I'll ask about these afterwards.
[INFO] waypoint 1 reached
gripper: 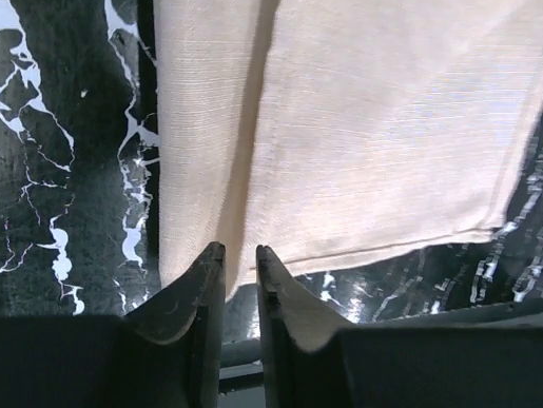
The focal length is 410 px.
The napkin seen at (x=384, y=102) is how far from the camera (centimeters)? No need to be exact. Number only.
22

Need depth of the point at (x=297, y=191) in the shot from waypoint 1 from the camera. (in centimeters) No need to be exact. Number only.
22

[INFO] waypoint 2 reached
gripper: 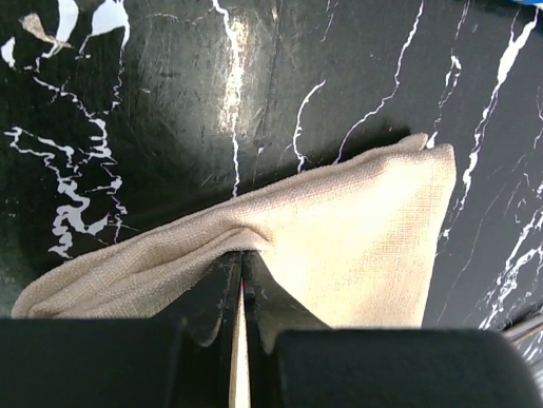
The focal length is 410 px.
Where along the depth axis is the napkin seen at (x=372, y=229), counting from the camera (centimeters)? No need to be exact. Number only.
18

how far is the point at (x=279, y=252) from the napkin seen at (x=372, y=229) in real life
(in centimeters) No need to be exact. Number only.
5

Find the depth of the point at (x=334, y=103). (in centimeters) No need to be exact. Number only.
15

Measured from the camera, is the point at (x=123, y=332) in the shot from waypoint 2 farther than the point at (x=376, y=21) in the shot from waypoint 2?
Nope.

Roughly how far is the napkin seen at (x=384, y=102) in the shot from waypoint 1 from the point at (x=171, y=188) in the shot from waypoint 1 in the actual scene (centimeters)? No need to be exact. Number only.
12

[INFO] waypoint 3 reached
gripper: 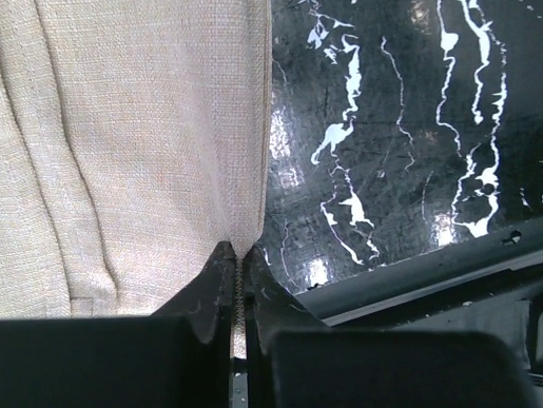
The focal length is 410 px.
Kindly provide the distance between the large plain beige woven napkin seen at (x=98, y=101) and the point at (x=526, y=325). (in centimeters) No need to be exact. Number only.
26

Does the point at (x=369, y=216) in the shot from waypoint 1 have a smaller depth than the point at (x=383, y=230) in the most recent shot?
Nope.

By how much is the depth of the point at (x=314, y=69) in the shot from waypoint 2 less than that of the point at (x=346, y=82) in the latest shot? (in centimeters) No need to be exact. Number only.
3

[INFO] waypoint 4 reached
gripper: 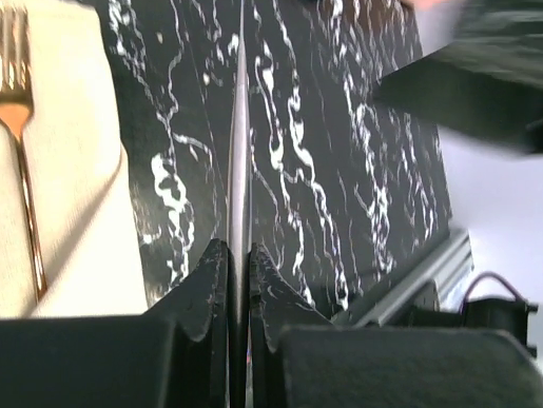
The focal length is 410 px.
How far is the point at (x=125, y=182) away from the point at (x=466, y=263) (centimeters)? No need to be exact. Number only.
70

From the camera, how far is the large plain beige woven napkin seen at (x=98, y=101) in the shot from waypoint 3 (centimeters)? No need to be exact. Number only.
14

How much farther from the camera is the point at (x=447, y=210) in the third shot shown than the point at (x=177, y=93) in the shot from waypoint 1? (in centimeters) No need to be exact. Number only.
3

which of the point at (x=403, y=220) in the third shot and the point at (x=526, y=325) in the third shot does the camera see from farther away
point at (x=526, y=325) in the third shot

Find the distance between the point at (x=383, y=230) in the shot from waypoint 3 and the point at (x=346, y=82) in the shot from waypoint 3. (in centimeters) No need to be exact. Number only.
8

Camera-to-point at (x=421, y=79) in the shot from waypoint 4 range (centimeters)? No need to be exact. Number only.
19

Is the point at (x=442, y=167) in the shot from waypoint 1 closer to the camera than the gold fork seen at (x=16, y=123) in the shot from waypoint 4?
Nope.

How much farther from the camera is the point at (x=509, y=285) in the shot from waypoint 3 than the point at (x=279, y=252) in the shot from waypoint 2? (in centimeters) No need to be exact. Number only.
8

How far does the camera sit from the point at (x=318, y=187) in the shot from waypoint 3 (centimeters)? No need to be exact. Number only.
19

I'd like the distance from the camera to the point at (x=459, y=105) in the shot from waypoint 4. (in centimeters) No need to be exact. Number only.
19

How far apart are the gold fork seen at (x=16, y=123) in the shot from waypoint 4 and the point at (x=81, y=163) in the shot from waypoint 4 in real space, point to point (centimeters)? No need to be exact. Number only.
4

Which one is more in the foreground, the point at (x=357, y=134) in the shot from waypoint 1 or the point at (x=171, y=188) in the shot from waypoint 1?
point at (x=171, y=188) in the shot from waypoint 1

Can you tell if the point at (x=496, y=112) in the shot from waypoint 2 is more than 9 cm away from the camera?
Yep.

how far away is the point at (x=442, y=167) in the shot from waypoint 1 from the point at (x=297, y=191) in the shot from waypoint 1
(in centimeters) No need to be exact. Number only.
10

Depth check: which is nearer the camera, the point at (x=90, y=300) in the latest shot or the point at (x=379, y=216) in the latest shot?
point at (x=90, y=300) in the latest shot

